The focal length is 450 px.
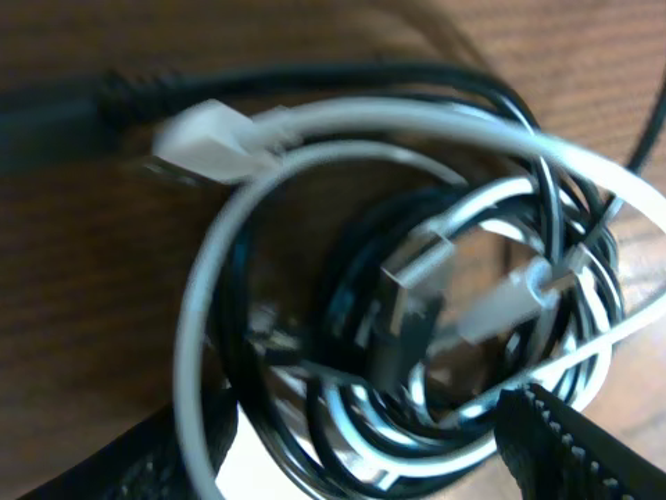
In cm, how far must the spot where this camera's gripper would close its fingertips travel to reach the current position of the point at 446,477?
2.9

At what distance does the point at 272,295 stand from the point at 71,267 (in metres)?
0.04

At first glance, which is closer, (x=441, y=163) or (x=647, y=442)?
(x=441, y=163)

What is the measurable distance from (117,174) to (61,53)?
0.02 meters

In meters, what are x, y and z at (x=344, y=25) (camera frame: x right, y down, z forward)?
(0.003, -0.045, 0.091)

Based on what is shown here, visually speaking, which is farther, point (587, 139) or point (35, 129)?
point (587, 139)

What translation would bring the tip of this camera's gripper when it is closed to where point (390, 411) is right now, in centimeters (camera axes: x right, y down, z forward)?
(0.6, 0.1, 0.2)

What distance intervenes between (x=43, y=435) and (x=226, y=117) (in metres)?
0.07

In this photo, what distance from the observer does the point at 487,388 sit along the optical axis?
0.384 ft

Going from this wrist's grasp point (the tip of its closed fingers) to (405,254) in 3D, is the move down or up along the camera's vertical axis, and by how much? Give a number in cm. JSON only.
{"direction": "up", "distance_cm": 3.3}

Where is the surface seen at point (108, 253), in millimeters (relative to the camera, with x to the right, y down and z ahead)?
(-40, 1, 85)

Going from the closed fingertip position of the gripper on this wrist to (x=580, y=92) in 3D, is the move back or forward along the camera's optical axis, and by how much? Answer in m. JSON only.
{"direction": "forward", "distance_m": 0.023}

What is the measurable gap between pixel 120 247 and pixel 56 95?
27mm

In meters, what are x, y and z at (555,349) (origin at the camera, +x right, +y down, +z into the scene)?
(0.058, 0.026, 0.112)

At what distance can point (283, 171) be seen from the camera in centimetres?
8.1

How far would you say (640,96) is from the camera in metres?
0.13

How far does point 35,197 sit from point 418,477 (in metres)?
0.10

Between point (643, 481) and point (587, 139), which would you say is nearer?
point (643, 481)

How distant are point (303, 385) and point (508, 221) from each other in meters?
0.06

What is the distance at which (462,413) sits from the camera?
106 mm

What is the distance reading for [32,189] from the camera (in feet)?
0.26

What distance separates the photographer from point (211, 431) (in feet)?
0.29

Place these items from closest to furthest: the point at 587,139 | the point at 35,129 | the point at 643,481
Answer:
the point at 643,481 < the point at 35,129 < the point at 587,139

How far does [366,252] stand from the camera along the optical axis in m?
0.09

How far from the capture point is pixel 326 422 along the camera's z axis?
0.326 ft

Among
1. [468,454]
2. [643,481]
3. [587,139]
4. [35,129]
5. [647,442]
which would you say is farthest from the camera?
[647,442]

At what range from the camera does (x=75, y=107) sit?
0.08m
